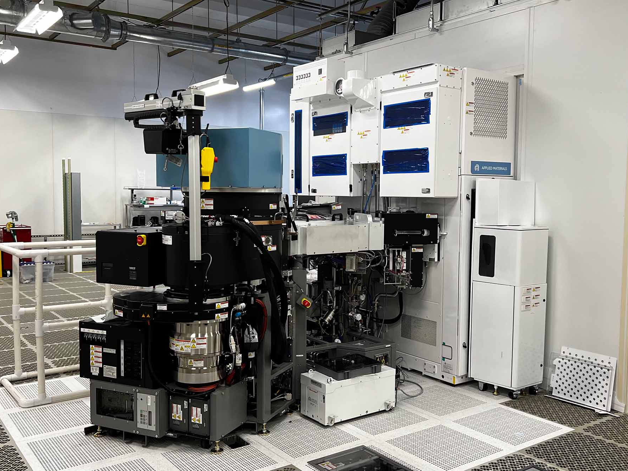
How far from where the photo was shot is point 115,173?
37.1 ft

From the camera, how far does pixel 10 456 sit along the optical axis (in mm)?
3226

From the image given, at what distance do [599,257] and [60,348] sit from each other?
16.1ft

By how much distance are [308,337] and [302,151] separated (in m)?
1.90

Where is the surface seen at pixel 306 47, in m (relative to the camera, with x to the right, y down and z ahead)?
(-0.16, -3.72, 11.12)

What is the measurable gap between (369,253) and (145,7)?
7404 millimetres

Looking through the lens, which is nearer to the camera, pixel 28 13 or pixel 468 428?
pixel 468 428

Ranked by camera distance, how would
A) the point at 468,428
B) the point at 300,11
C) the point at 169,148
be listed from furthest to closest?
the point at 300,11 > the point at 468,428 > the point at 169,148

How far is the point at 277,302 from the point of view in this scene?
362 centimetres

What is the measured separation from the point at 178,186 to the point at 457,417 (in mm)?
2472

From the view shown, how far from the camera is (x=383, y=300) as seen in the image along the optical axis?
206 inches

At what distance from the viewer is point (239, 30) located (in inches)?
435

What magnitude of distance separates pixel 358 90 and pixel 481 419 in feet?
8.94

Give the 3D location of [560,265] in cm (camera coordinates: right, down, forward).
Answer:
(192, 23, 440)

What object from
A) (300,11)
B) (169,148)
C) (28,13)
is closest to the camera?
(169,148)

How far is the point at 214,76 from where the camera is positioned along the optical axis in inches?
490

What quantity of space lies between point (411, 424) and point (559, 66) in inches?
115

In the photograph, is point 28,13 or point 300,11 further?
point 300,11

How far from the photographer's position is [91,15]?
829 cm

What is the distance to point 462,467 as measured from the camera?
322cm

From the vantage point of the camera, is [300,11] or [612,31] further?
[300,11]

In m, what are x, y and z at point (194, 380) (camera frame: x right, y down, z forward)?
(-0.71, 0.86, 3.31)

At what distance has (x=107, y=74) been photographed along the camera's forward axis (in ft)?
36.7
